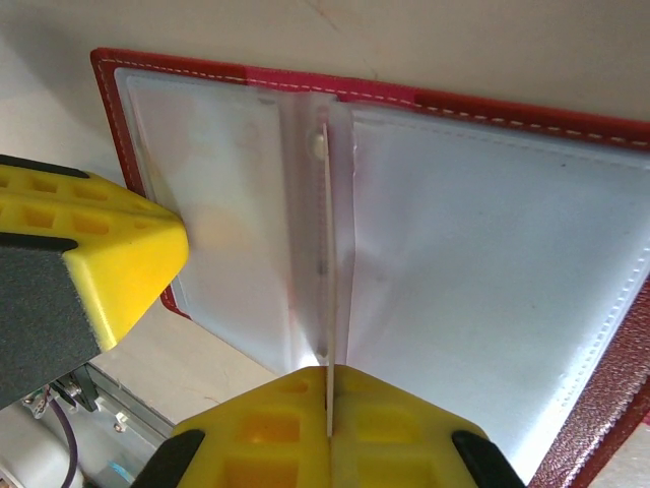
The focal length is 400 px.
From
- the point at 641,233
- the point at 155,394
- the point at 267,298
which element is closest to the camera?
the point at 641,233

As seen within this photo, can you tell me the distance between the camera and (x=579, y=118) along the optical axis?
0.213ft

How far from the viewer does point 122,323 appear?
113 mm

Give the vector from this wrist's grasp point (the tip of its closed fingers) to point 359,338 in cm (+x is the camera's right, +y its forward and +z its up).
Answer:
(0.9, 1.7, 0.8)

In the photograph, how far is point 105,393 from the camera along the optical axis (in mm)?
329

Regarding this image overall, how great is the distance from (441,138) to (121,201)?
100mm

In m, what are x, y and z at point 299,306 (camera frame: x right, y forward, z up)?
(-0.007, 0.118, -0.018)

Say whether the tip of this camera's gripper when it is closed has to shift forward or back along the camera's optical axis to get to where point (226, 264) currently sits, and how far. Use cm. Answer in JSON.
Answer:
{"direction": "forward", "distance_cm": 3.4}

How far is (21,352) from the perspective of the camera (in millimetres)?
101

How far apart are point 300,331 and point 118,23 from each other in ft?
0.340

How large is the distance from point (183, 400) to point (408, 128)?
8.72 inches

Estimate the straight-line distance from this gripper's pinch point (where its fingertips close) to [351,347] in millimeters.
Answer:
22

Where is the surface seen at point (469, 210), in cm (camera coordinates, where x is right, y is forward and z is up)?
(2.8, 7.6, 0.6)

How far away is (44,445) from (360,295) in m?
0.636

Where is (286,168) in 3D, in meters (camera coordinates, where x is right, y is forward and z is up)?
(-0.009, 0.096, 0.018)

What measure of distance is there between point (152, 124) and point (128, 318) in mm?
57

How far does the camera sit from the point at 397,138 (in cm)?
7.9

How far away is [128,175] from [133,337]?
127mm

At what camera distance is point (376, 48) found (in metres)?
0.078

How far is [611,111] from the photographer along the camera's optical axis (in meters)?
0.063

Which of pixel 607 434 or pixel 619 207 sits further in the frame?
pixel 607 434

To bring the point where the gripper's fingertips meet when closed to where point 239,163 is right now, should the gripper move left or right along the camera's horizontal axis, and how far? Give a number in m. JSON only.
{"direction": "left", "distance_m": 0.023}

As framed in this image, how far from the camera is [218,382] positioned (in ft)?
0.646

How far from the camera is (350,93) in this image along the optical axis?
8.3 centimetres

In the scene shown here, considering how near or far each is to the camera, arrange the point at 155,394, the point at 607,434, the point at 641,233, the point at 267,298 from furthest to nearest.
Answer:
the point at 155,394 > the point at 267,298 > the point at 607,434 > the point at 641,233

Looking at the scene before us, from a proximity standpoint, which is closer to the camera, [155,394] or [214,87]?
[214,87]
